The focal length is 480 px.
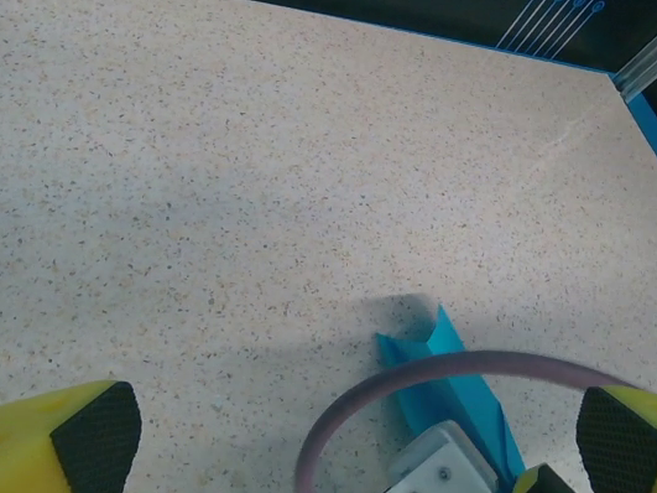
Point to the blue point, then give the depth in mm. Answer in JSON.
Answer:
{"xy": [460, 393], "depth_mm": 354}

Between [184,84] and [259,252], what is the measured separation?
0.581 ft

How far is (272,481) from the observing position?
0.310m

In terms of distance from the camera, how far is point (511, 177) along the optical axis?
1.754ft

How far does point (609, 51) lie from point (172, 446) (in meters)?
0.819

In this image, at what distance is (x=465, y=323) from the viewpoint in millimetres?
418

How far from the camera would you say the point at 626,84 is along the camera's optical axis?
778mm

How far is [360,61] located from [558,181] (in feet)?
0.901

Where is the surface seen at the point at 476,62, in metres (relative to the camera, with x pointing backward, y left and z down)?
(-0.625, -0.198, -0.245)

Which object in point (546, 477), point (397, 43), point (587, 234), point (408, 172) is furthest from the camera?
point (397, 43)

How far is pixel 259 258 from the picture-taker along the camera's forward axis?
381 mm

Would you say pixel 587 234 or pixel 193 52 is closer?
pixel 193 52

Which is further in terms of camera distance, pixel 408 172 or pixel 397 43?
pixel 397 43

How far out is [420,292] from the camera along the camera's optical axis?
417 millimetres

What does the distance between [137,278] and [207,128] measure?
15.2cm

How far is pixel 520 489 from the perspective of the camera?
26.7cm

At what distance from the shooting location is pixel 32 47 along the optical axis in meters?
0.401

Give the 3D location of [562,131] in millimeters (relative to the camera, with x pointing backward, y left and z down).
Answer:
(-617, -310, -151)
